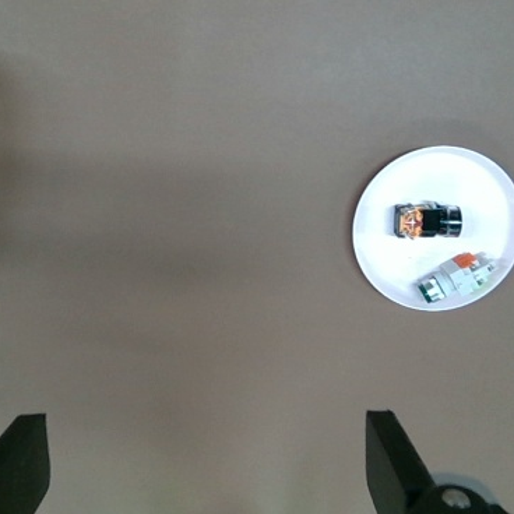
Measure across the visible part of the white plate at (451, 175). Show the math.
Actual size ~ 18.2 cm
Edges: (438, 147), (438, 310)
Size in the image = 310 - 147 = 163 px
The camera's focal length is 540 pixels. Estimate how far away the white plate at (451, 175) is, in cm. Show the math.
Depth = focal length * actual size / size in the image = 540 * 18.2 / 163 = 60.3 cm
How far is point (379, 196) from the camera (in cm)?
59.6
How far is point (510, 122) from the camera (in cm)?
57.7
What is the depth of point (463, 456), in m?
0.664
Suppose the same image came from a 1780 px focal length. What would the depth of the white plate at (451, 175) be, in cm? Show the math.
Depth = focal length * actual size / size in the image = 1780 * 18.2 / 163 = 198.7 cm
